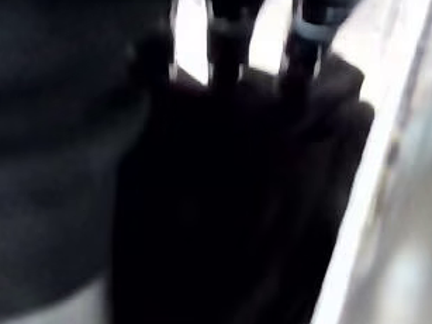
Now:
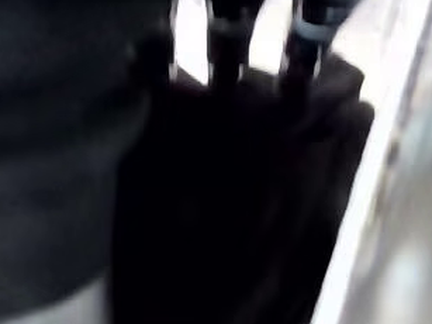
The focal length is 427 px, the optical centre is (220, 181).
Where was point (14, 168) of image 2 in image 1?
on the gripper
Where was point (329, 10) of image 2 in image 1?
on the gripper
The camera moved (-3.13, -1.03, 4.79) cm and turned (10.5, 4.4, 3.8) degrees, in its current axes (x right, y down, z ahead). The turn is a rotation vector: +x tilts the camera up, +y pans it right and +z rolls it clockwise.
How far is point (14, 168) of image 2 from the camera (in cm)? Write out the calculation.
Match in image 1: it moves with the camera, so can't triangulate
Estimated depth ≈ 4.9 cm
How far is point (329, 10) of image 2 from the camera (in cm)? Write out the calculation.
Match in image 1: it moves with the camera, so can't triangulate
Estimated depth ≈ 9.8 cm
